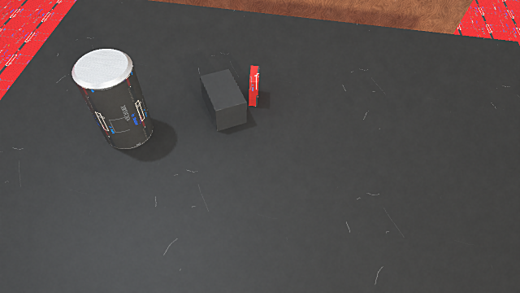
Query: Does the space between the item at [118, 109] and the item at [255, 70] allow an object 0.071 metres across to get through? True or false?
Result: True
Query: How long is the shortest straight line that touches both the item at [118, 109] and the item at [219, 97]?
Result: About 0.083 metres
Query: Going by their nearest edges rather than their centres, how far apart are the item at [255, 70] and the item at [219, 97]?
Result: About 0.016 metres
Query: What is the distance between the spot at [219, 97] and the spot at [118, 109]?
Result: About 0.133 metres
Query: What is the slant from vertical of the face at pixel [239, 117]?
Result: About 0°
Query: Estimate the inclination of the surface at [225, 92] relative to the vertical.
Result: About 90°
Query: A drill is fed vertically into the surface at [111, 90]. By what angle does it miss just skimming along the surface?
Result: About 1°
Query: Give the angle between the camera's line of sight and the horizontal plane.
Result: About 54°
